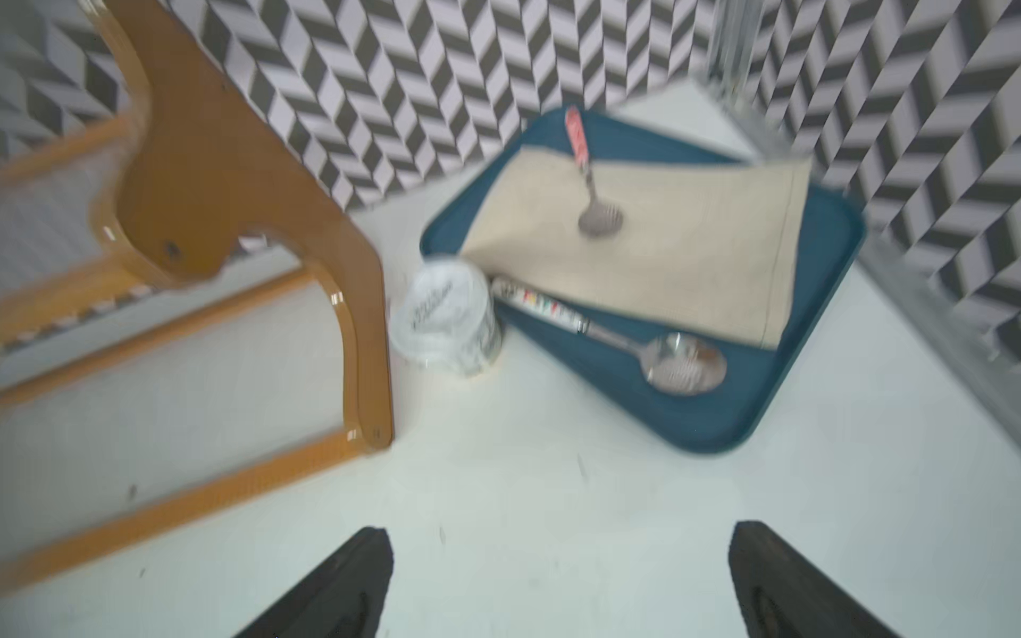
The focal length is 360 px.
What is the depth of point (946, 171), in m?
0.259
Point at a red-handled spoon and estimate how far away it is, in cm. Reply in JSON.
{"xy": [599, 216], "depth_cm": 29.1}
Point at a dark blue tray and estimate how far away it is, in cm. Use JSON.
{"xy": [719, 419], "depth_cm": 21.6}
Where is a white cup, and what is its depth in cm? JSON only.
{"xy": [441, 320], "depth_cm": 22.9}
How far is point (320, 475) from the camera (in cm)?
26.1
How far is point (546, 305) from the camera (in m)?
0.270
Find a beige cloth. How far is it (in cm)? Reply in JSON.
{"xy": [662, 249], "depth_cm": 26.8}
